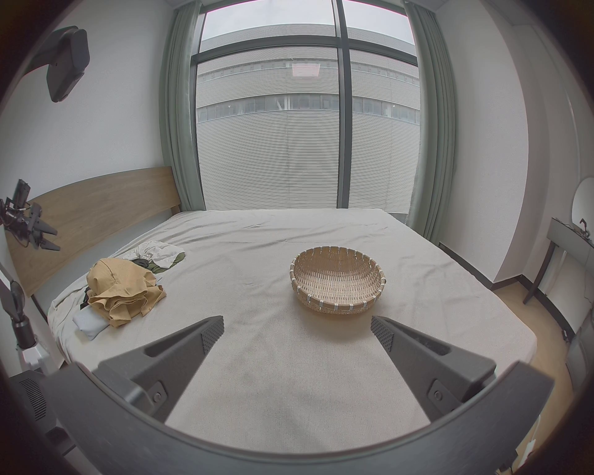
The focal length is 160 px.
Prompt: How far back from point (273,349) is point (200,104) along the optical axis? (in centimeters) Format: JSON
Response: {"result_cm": 83.0}

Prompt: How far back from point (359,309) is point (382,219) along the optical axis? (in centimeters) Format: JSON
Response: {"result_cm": 77.4}

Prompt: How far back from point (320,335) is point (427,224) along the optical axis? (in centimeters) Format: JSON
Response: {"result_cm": 95.5}

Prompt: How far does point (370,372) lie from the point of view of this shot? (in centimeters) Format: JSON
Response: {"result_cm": 23.9}

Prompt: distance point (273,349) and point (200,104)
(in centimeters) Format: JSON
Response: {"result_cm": 197.3}

